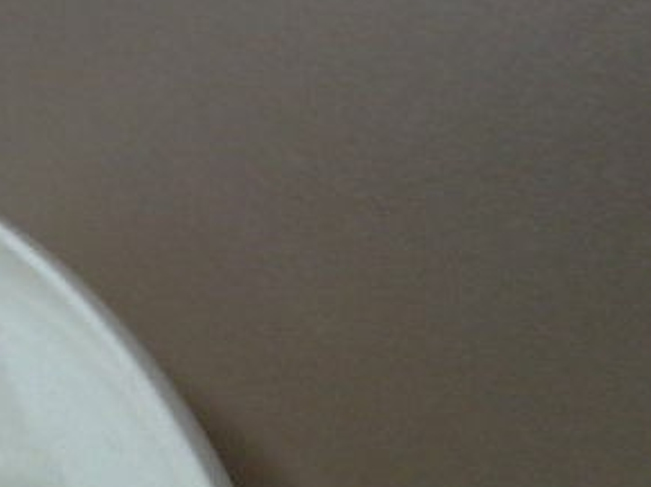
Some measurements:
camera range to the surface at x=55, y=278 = 17.1 centimeters
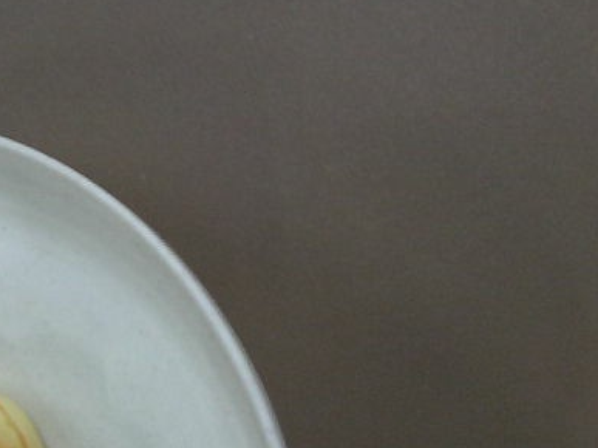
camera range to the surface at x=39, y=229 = 17.1 centimeters
